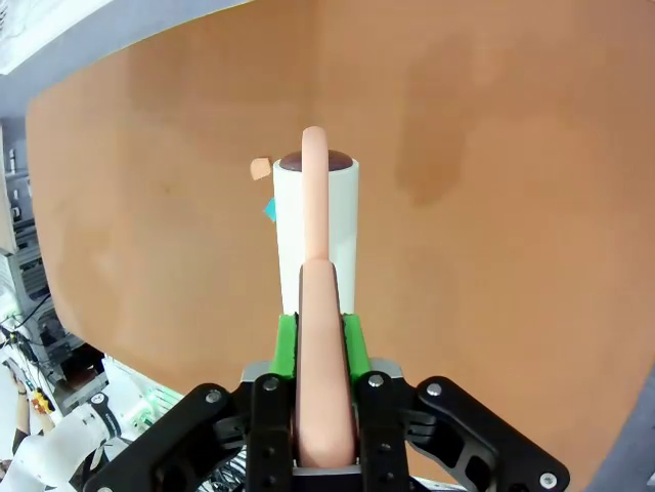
pixel [60, 437] z-depth: 615 mm
closer to viewer pixel [485, 394] vs pixel [556, 295]: Pixel [556, 295]
pixel [506, 409] range from camera: 360 mm
pixel [248, 120] farther than pixel [431, 432] by: 283 mm
